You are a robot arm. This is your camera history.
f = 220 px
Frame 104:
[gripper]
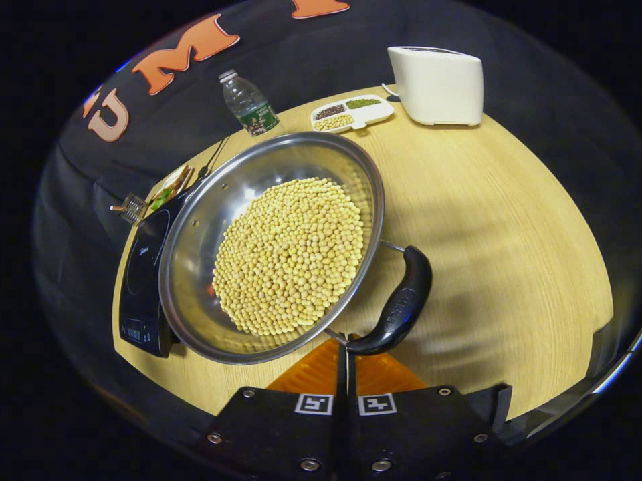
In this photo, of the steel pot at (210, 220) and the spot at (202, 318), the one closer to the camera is the spot at (202, 318).
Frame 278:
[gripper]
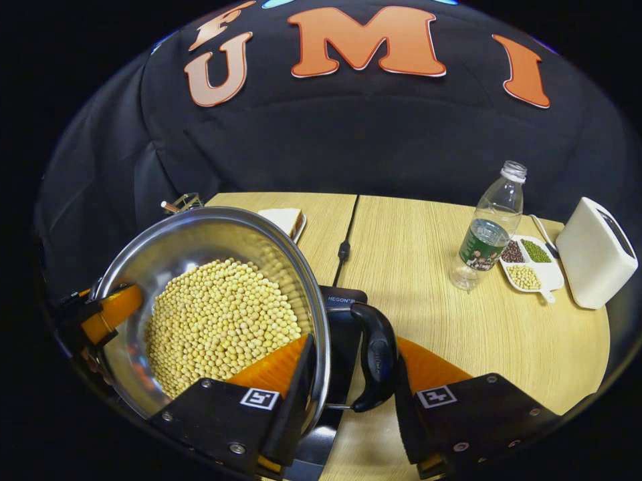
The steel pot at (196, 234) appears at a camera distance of 216 mm.
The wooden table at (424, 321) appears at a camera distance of 254 mm.
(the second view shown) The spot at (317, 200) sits 533 mm from the camera.
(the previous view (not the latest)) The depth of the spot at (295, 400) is 58 mm.
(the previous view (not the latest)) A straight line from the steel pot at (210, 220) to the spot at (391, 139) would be 277 mm long.
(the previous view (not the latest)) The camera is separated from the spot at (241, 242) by 232 mm.
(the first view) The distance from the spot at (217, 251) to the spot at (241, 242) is 42 mm.
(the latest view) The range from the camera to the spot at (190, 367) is 141 mm.
